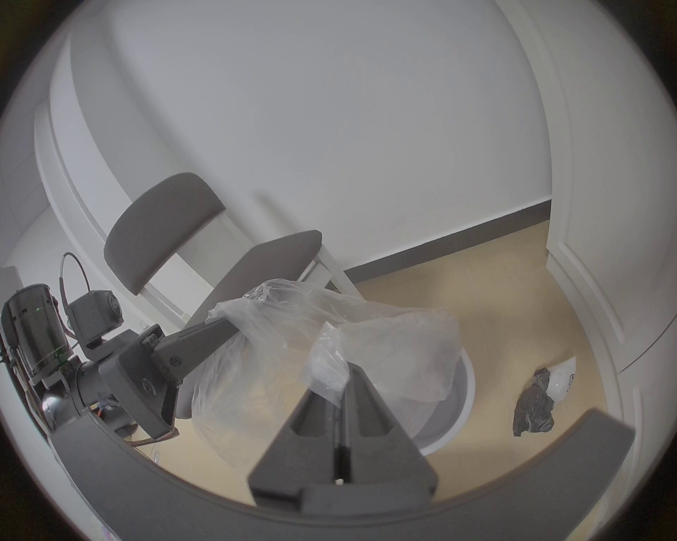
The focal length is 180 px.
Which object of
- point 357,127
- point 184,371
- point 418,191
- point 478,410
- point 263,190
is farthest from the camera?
point 263,190

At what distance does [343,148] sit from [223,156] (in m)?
0.44

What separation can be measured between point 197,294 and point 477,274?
1129 millimetres

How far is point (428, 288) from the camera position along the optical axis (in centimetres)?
61.7

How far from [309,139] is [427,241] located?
542 millimetres

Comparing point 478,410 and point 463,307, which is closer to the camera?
point 478,410

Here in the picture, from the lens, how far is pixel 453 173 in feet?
1.51

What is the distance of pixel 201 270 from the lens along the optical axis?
0.57m

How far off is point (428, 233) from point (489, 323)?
37.0 centimetres

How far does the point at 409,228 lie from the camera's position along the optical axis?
62.5 cm

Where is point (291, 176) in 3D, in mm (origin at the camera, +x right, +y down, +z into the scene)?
(-163, -322, 562)

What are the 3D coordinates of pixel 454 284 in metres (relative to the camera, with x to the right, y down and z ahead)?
(0.398, 0.045, 0.564)

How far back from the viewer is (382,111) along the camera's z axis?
15.23 inches

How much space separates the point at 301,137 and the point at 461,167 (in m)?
0.50

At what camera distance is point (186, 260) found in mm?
527

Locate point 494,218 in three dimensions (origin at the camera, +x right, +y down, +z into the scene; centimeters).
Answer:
(56.2, -19.1, 51.8)

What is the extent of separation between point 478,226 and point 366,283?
51.5cm

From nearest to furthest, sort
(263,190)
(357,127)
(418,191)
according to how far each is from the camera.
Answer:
(357,127) → (418,191) → (263,190)

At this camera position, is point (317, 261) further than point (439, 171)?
No

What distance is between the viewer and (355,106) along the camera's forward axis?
1.280 feet

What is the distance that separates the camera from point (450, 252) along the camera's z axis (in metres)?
0.65

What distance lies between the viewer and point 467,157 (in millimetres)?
417
